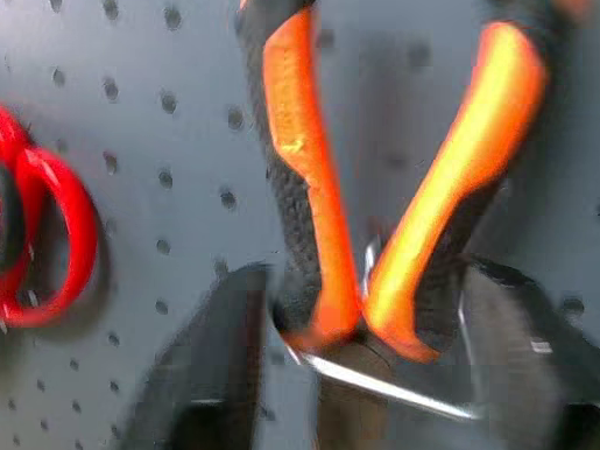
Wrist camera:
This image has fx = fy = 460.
Checking: how far is the spot at (309, 275) from my camera right now, in centimetres? No need to be exact. -> 8 cm
Tell me how far into the scene the spot at (129, 254) sits, measured from the camera. Use centimetres. No need to be exact. -> 17 cm
the depth at the spot at (421, 288), in centimetres? No need to be exact. -> 8 cm
Give me the range from the camera to the spot at (586, 169). Use centimetres. No need to be exact. -> 10 cm
Please tell me the depth of the spot at (322, 194) as seen from the camera. Use centimetres. No need to be exact. -> 8 cm
Tell me how far it is between the spot at (586, 169) and the spot at (237, 310). Use centimetres. No need to be exact. -> 8 cm
